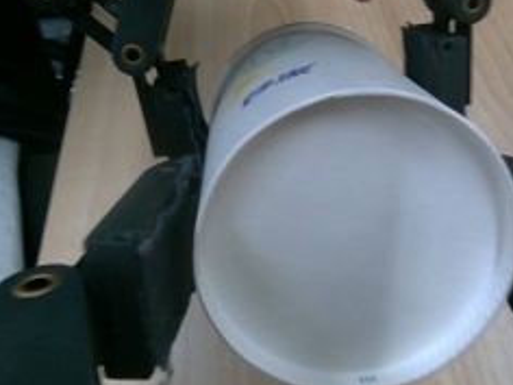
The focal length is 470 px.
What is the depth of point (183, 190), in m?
0.082
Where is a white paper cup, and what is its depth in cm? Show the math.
Location: (359, 225)
Endpoints: (237, 349), (432, 98)
Size in pixels = sqrt((432 - 237)^2 + (349 - 98)^2) = 318 px
Real size: about 5.0 cm
Depth = focal length * real size / size in pixels = 470 * 5.0 / 318 = 7.4 cm
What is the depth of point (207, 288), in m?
0.076
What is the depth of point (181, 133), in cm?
11.9
